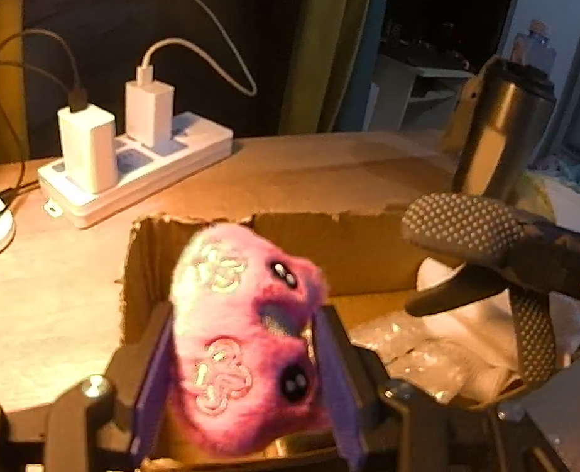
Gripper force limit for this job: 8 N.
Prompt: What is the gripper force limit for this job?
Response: 8 N

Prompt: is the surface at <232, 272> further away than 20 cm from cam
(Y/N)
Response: N.

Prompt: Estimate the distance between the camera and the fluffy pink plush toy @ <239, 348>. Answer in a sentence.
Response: The distance from the camera to the fluffy pink plush toy @ <239, 348> is 9.9 cm.

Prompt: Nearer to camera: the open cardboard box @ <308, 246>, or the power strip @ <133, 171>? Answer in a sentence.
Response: Between the open cardboard box @ <308, 246> and the power strip @ <133, 171>, the one that comes first in depth is the open cardboard box.

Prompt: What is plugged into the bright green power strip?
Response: The power strip is white, not green; white adapters with cables are plugged into it.

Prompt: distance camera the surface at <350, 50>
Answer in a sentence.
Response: The surface at <350, 50> appears at a camera distance of 89.7 cm.

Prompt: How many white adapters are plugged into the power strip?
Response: Two

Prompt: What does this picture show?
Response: A gripper holds a fuzzy pink toy over an open cardboard box on a wooden table, with a power strip and a metal bottle behind it and another gripper at the right.

